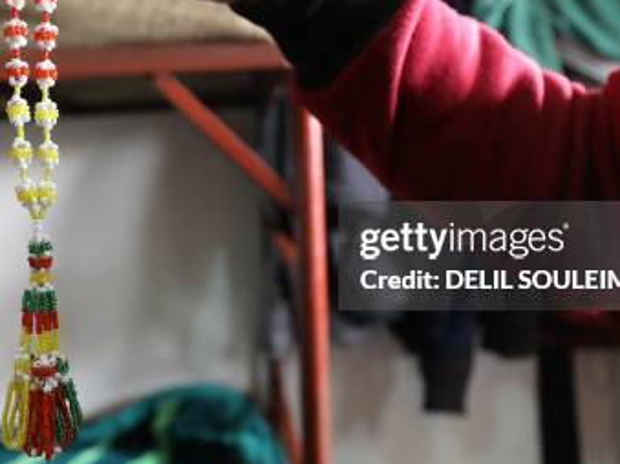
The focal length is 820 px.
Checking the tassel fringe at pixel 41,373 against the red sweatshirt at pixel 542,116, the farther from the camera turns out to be the red sweatshirt.
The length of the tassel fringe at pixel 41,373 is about 9.2cm.
